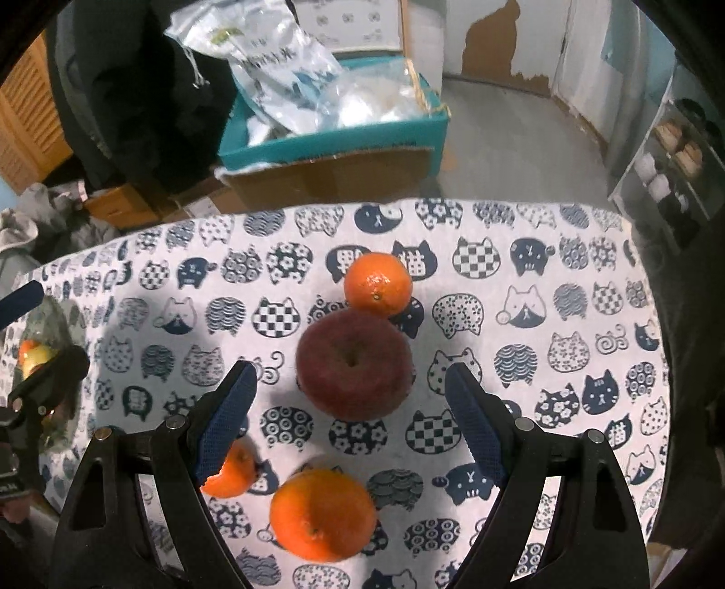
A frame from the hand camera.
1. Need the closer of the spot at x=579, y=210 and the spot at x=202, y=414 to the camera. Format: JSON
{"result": "spot at x=202, y=414"}
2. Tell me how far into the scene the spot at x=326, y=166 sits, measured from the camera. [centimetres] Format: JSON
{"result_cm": 38.9}
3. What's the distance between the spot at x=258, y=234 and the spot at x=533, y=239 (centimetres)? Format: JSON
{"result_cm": 24.1}
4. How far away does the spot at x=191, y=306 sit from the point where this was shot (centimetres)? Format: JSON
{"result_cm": 22.7}
